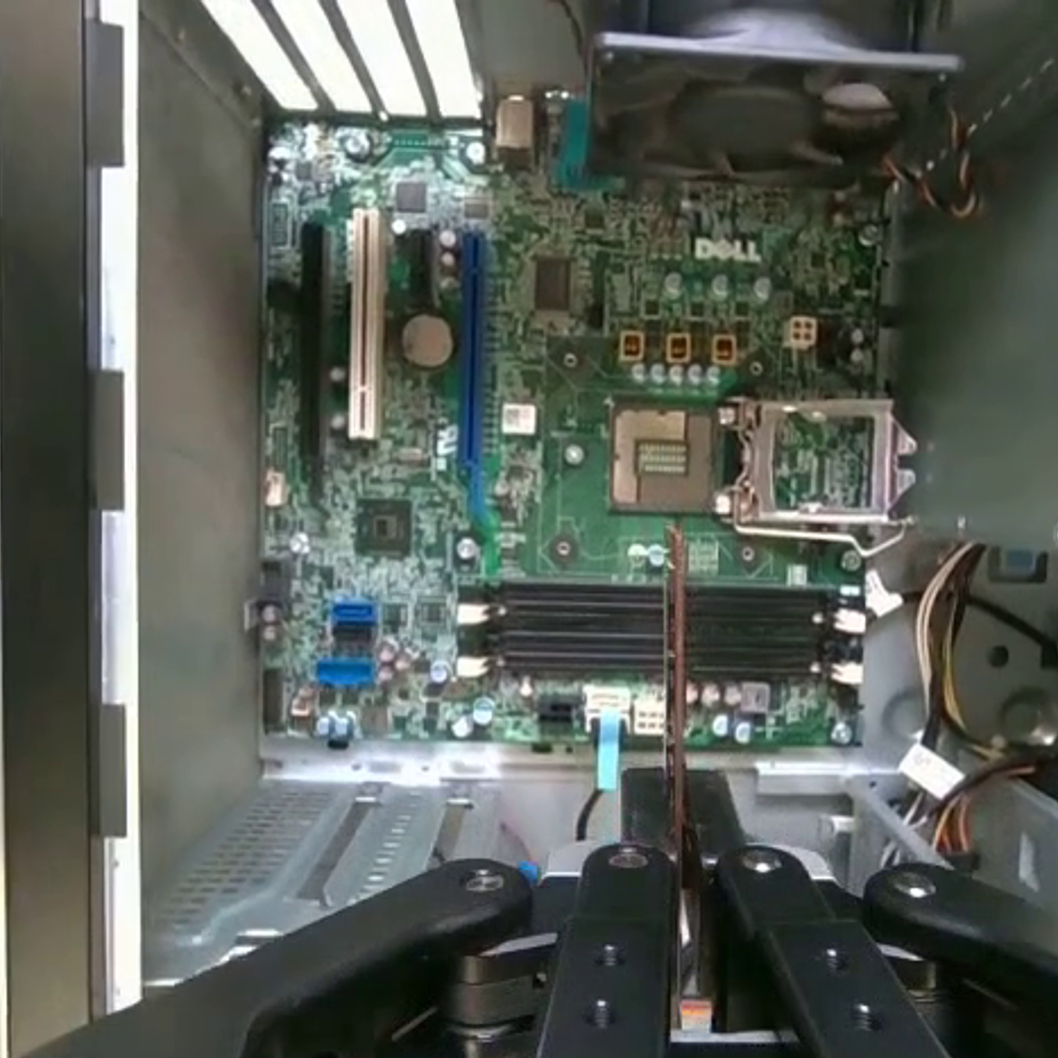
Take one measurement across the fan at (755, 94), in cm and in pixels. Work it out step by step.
True size ≈ 8.8 cm
Edge pixels: (590, 94), (927, 94)
Size in pixels = 927 − 590 = 337 px
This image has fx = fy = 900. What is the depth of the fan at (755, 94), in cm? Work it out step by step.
Distance = focal length × true size ÷ size in pixels = 900 × 8.8 ÷ 337 = 23.5 cm
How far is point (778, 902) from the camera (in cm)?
10.4
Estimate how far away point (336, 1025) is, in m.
0.090
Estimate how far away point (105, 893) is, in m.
0.209
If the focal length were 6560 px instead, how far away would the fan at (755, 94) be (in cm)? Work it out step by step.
Distance = focal length × true size ÷ size in pixels = 6560 × 8.8 ÷ 337 = 171.3 cm
